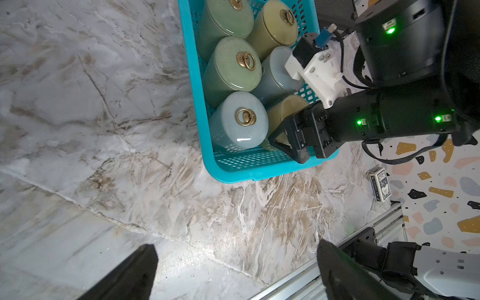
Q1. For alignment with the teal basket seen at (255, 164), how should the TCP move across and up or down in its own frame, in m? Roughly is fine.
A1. In the tool frame, pointing the fingers straight at the teal basket seen at (255, 164) calls for a shift of 0.03 m to the right and 0.03 m down.

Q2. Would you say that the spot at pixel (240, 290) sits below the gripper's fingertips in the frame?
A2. Yes.

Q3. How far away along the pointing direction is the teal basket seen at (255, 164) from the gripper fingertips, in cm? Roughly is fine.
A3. 15 cm in the pointing direction.

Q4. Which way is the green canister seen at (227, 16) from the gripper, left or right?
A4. Confirmed: left.

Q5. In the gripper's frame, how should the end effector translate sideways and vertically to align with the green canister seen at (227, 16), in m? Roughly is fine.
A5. Shift 0.01 m to the left and 0.15 m up.

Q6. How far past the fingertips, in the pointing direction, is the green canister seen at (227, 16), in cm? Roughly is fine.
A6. The green canister seen at (227, 16): 24 cm.

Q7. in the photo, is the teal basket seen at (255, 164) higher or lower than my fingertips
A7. The teal basket seen at (255, 164) is higher in the photo.

